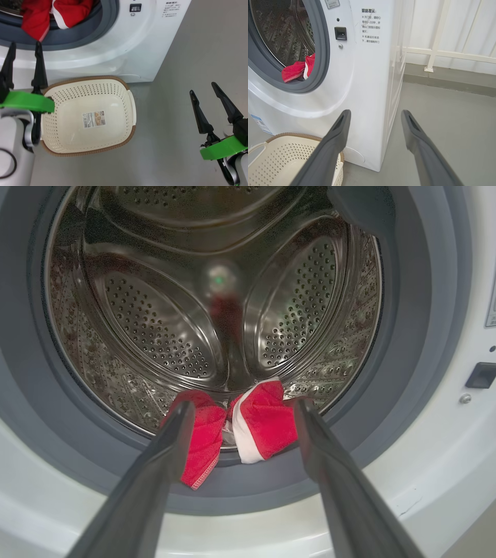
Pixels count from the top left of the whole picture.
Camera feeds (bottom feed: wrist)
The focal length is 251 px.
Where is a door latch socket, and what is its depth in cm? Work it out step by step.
Location: (482, 374)
Opposite edges: (476, 388), (490, 362)
Size in the image = √((490 − 476)² + (388 − 362)²) = 30 px
Physical size ≈ 2.2 cm
Depth = focal length × physical size ÷ size in the image = 251 × 2.2 ÷ 30 = 18.4 cm
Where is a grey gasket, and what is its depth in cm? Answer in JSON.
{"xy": [377, 444], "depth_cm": 21.5}
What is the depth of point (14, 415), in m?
0.17
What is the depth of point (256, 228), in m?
0.42
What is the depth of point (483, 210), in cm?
13.1
